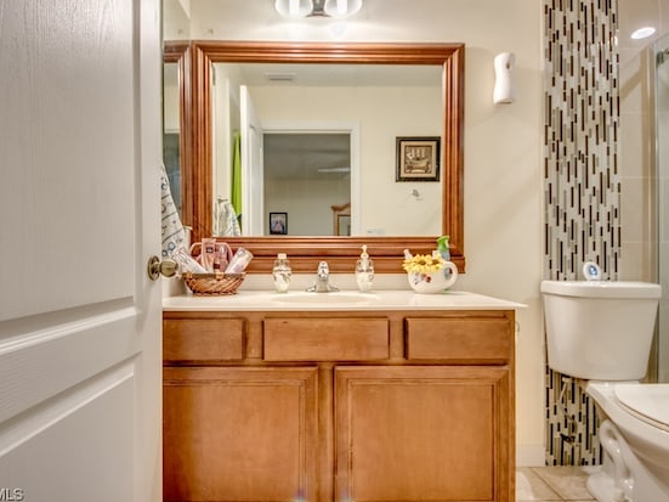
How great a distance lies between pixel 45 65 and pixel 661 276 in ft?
7.56

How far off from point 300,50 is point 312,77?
0.12 metres

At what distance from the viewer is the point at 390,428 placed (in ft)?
4.15

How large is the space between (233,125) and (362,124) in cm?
59

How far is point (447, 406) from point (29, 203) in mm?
1216

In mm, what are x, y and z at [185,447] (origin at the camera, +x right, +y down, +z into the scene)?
(-473, 621, 1233)

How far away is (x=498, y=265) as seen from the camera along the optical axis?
71.5 inches

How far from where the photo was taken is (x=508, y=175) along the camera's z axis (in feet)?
5.96

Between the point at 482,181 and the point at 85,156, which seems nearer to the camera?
the point at 85,156

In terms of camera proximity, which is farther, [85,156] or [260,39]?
[260,39]

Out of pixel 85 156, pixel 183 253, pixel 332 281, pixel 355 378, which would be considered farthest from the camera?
pixel 332 281

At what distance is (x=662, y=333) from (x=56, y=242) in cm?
228

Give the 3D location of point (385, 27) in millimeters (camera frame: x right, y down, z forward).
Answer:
(232, -1021, 1793)

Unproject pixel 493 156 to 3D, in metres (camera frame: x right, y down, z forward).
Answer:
(0.73, -0.44, 1.82)

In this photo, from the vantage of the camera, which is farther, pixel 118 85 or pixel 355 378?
pixel 355 378

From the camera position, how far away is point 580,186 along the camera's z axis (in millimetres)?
1805

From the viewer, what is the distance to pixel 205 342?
4.08 feet

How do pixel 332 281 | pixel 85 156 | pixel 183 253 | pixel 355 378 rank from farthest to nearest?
1. pixel 332 281
2. pixel 183 253
3. pixel 355 378
4. pixel 85 156

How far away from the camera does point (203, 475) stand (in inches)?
48.7

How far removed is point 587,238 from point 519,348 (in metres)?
0.58

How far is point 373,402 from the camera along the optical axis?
4.15ft

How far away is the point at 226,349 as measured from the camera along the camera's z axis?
124 centimetres

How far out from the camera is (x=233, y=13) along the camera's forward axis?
1.76 meters
